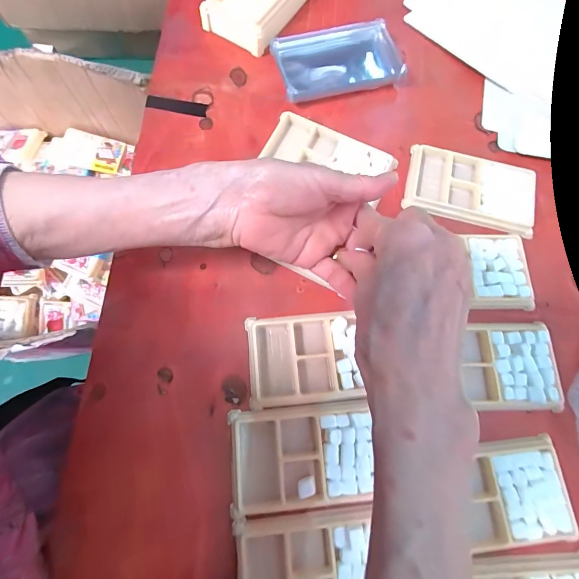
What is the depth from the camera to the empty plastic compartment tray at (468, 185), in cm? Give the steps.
Edges: (407, 174), (534, 206)
True span across the line of sight ≈ 14.0 cm
Span in pixels = sqrt((534 - 407)^2 + (206 - 174)^2) = 131 px
Focal length ≈ 350 px
Distance = focal length * true span / span in pixels = 350 * 14.0 / 131 = 37.4 cm
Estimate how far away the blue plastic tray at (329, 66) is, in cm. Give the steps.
Edges: (280, 73), (399, 50)
True span across the line of sight ≈ 14.0 cm
Span in pixels = sqrt((399 - 280)^2 + (73 - 50)^2) = 121 px
Distance = focal length * true span / span in pixels = 350 * 14.0 / 121 = 40.5 cm
